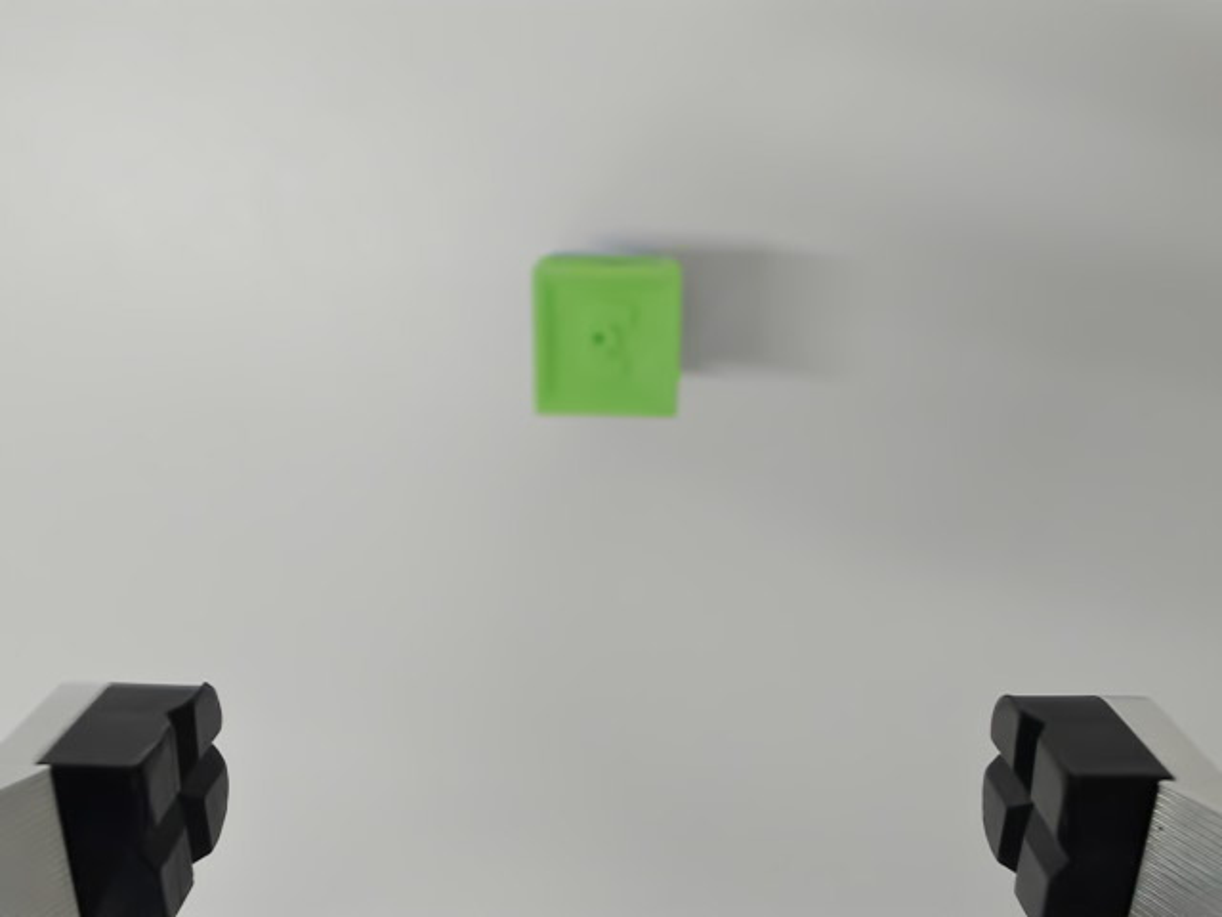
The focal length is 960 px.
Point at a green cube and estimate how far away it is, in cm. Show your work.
Pixel: (608, 314)
Edge pixels: (535, 336), (680, 336)
Size in the image = 680 − 535 = 145 px
Physical size ≈ 5.3 cm
Depth = focal length × physical size ÷ size in the image = 960 × 5.3 ÷ 145 = 35.1 cm
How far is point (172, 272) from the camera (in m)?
0.449
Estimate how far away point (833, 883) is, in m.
0.545
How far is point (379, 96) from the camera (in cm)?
42.9
